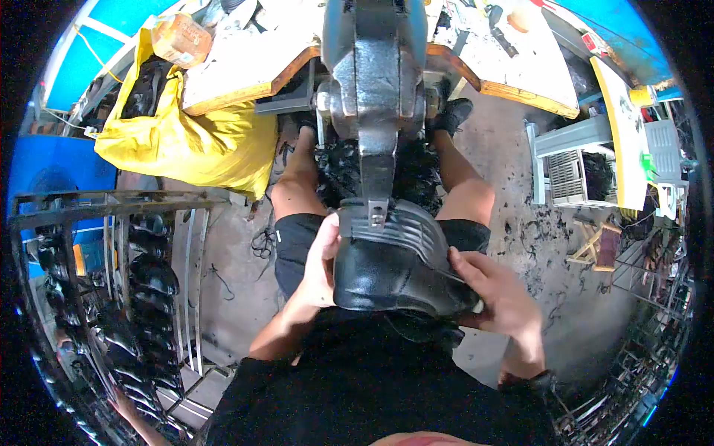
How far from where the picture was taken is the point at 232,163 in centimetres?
62.2

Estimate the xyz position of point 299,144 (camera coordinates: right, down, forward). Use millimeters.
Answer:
(-206, -282, 754)

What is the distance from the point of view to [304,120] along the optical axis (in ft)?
2.500

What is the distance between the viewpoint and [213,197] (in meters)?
1.014

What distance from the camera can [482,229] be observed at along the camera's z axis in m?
0.517

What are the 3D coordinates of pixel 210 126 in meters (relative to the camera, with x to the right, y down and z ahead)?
(-0.369, -0.247, 0.446)

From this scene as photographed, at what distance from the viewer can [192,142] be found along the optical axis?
1.327 ft

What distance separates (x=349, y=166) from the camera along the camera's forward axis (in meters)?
0.716

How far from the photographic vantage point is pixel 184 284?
36.39 inches

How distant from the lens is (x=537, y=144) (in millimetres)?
960

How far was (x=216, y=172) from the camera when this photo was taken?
1.898 feet
